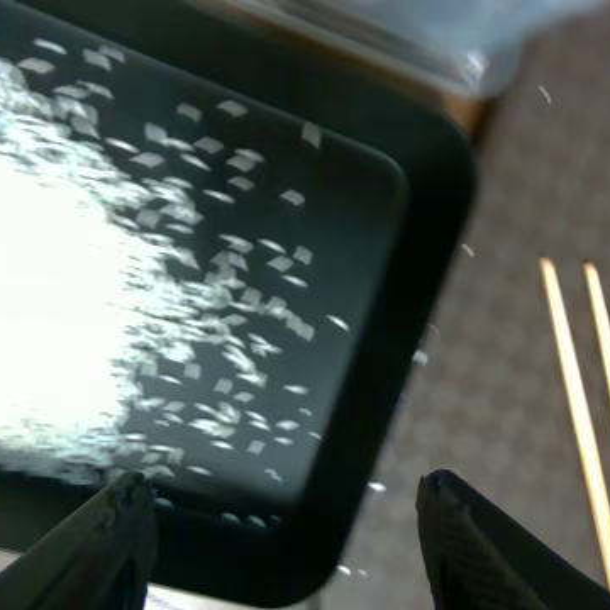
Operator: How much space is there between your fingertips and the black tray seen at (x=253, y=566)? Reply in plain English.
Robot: 0.140 m in a straight line.
